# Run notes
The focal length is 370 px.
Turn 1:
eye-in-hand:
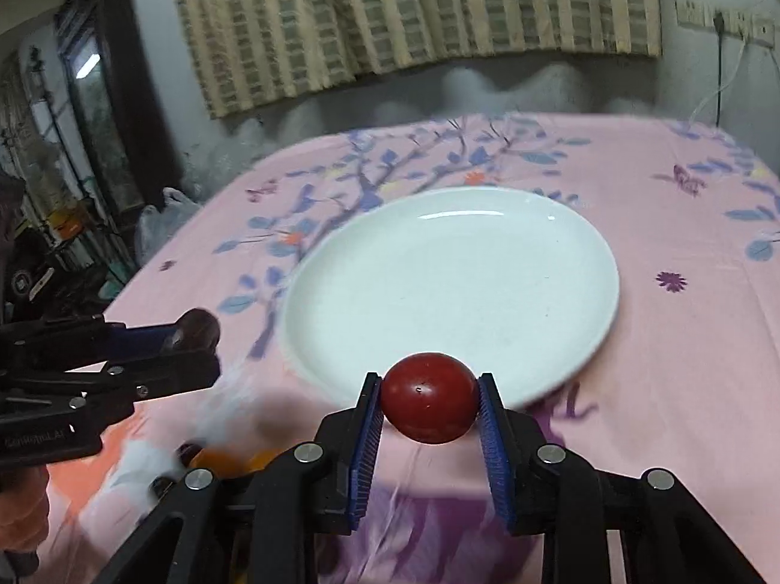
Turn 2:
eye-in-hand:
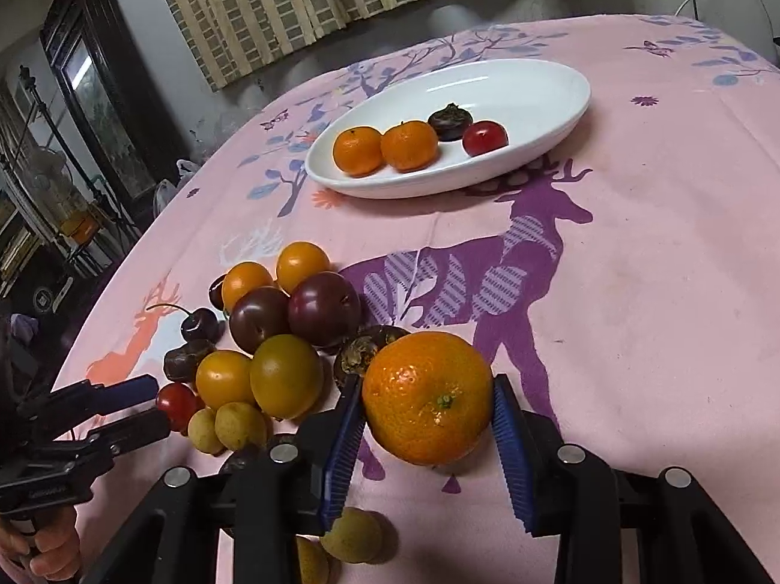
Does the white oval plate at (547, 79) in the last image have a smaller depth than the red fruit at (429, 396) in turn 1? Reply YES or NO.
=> NO.
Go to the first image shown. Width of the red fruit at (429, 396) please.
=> ~3.1 centimetres.
